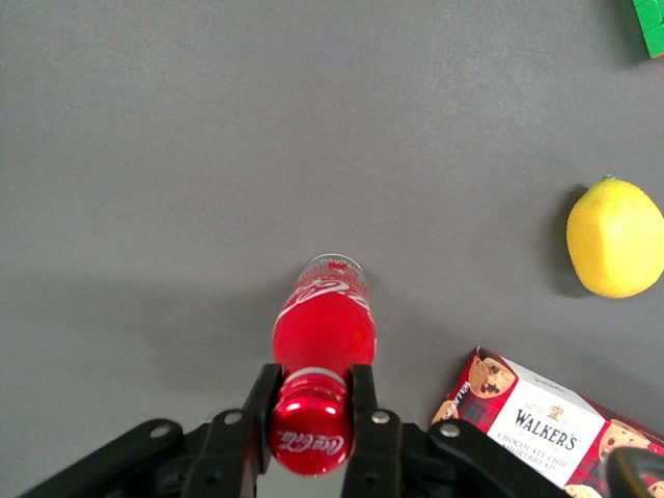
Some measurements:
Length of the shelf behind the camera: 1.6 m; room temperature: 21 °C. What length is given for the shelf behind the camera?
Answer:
The shelf's length is given as 1.6 m.
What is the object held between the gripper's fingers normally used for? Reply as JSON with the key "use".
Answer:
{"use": "holding a drink"}
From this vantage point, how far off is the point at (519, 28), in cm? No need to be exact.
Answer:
Estimated at 28 cm.
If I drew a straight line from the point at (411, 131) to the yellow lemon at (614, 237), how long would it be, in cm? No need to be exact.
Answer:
I get 15 cm.
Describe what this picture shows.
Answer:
A black gripper is holding a red Coca-Cola bottle over a grey surface, with a lemon, a Walkers cookie box and part of a green object to the right.
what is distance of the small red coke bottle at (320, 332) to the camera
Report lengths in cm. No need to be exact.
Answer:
The camera is 17 cm from the small red coke bottle at (320, 332).
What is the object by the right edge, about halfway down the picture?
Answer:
A yellow lemon
